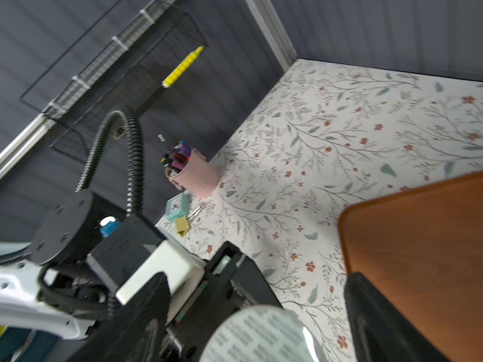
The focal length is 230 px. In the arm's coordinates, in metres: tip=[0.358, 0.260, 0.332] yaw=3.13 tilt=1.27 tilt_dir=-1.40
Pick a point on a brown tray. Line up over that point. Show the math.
Brown tray: pixel (480, 250)
Going straight down, the gripper lands at: (388, 356)
Error right in the image ≈ 0.143 m
Error up in the image ≈ 0.092 m
Image right, in the arm's axes = (cos(yaw), sin(yaw)) = (cos(3.13), sin(3.13)) = (-1.000, 0.012)
Image up, in the arm's axes = (-sin(yaw), cos(yaw)) = (-0.012, -1.000)
Move = error right × image right + error up × image up = 0.143 × (-1.000, 0.012) + 0.092 × (-0.012, -1.000) = (-0.144, -0.090) m
Goal = tip + move = (0.358, 0.260) + (-0.144, -0.090) = (0.214, 0.170) m
Length of the move = √((-0.144)² + (-0.090)²) = 0.170 m
Lined up before moving (within 0.02 m)? 0.170 ≥ 0.02, so no
